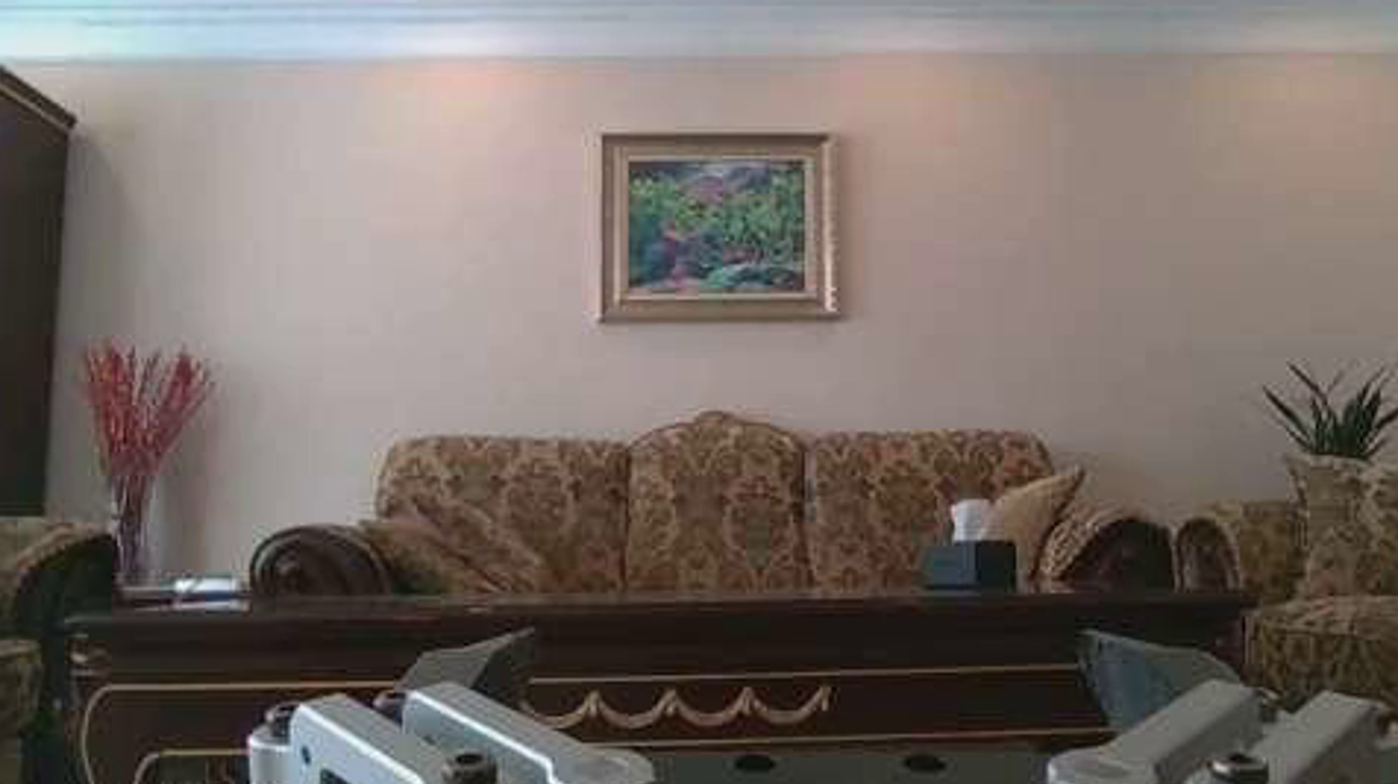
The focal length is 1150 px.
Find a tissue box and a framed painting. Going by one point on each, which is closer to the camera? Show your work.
Tissue box: pixel (982, 565), depth: about 198.7 cm
Framed painting: pixel (715, 221), depth: about 388.2 cm
Depths: 198.7 < 388.2
Closer to the camera: tissue box
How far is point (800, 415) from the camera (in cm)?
379.4
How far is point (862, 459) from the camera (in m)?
3.476
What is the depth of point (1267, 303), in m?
3.900
